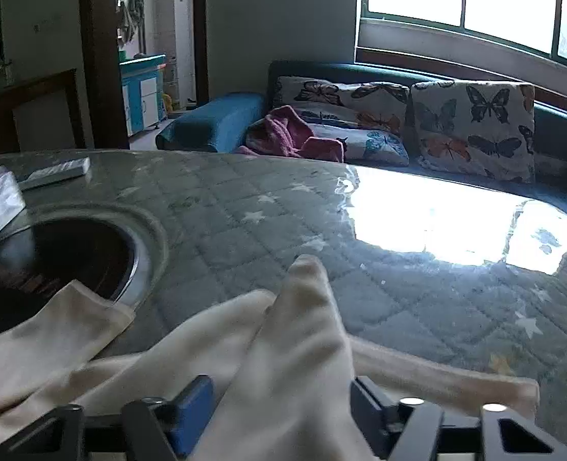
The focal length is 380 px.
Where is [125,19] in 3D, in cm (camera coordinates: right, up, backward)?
(-147.5, 209.4, -300.6)

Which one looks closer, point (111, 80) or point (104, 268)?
point (104, 268)

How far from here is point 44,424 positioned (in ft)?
0.22

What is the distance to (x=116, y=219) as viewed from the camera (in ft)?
1.27

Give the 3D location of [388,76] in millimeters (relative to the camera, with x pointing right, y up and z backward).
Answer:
(495, 759, -1680)

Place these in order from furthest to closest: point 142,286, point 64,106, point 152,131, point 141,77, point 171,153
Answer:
point 152,131 > point 141,77 > point 64,106 > point 171,153 > point 142,286

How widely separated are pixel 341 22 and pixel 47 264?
184.3 centimetres

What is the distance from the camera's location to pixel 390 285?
28.6cm

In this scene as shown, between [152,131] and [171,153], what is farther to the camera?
[152,131]

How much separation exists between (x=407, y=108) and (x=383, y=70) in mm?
244

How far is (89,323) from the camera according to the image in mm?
235

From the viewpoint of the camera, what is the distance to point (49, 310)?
0.806 feet

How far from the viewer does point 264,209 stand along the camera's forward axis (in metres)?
0.40

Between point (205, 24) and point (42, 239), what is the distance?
1.86m

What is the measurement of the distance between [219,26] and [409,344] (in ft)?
6.64

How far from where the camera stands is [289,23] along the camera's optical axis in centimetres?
174.9

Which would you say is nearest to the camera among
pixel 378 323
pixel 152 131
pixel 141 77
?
pixel 378 323

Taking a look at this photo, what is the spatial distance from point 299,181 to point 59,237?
11.26 inches

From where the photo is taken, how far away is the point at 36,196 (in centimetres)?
45.8

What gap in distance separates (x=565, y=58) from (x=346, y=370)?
9.773ft

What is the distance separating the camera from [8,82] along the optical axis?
1.92 meters

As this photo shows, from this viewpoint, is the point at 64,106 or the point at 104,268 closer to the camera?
the point at 104,268

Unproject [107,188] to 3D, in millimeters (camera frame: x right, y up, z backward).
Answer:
(-229, 61, -459)
